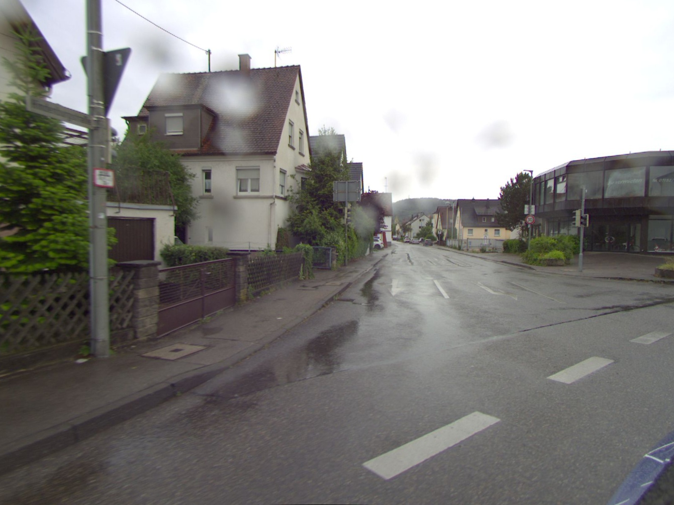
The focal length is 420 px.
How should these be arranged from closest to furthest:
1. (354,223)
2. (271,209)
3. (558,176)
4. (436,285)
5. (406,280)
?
1. (436,285)
2. (406,280)
3. (271,209)
4. (354,223)
5. (558,176)

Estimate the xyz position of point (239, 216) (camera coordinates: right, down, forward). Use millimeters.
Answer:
(-4933, -1757, 20835)

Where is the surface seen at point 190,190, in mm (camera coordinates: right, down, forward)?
(-7522, -3072, 21098)

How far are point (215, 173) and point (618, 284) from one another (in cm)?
1782

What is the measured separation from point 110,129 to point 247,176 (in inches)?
626

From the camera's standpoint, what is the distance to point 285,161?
2200 centimetres

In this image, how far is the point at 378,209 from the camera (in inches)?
1703

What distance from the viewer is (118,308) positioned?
5.71 meters

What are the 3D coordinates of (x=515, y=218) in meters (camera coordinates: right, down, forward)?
(18.74, -3.47, 44.66)

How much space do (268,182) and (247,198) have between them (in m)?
1.30

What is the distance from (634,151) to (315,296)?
102ft

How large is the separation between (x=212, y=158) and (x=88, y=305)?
17126mm

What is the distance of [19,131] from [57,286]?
2.14 metres

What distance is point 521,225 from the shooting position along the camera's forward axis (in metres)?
46.8

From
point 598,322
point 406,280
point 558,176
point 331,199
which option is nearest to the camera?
point 598,322

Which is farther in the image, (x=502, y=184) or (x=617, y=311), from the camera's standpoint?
(x=502, y=184)

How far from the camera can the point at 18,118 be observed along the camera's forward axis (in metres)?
5.20

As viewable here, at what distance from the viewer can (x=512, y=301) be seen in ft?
34.9

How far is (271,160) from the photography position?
20405mm

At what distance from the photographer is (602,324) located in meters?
7.92

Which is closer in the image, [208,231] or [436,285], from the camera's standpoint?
[436,285]

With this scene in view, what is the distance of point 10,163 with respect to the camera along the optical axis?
15.7 ft

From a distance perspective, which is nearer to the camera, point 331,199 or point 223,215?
point 223,215
